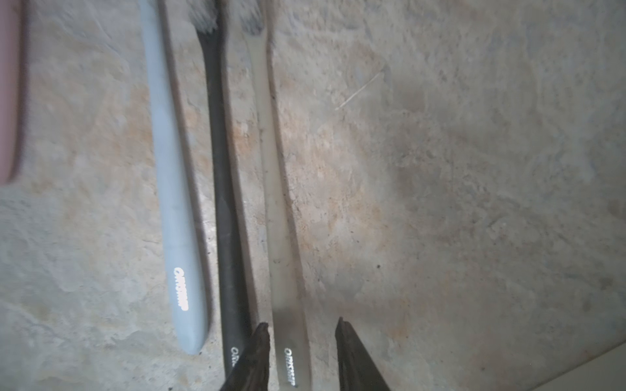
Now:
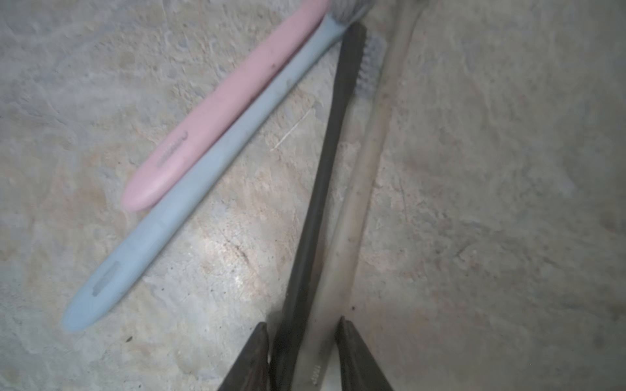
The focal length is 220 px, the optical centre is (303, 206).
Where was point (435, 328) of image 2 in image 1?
[461, 288]
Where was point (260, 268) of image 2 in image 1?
[312, 223]
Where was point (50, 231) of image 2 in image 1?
[89, 166]
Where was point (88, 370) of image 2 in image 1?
[125, 311]
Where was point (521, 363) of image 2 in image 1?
[525, 320]
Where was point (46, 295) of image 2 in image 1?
[81, 233]
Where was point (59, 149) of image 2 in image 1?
[103, 76]
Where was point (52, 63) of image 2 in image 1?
out of view
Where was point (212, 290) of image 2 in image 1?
[263, 240]
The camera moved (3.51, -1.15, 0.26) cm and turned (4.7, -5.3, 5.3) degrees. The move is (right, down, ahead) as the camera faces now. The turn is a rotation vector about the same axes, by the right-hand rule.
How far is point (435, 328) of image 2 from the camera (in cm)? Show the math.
In image 1: (461, 288)
Lens distortion: small, but non-square pixels can throw off triangulation
Estimated depth ≈ 9.8 cm
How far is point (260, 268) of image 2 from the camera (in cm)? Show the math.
In image 1: (312, 223)
Lens distortion: small
Corrected for the turn = (312, 223) rotated by (-4.7, 5.3, -5.3) degrees = (335, 240)
Shift in x = 335 − 260 = 75 px
Pixels from centre = 335 − 303 = 32 px
Depth = (focal length × move right − pixels from centre × move ahead) ÷ shift = (220 × 3.51 − 32 × 0.26) ÷ 75 = (772.2 − 8.32) ÷ 75 = 763.88 ÷ 75 = 10.2 cm
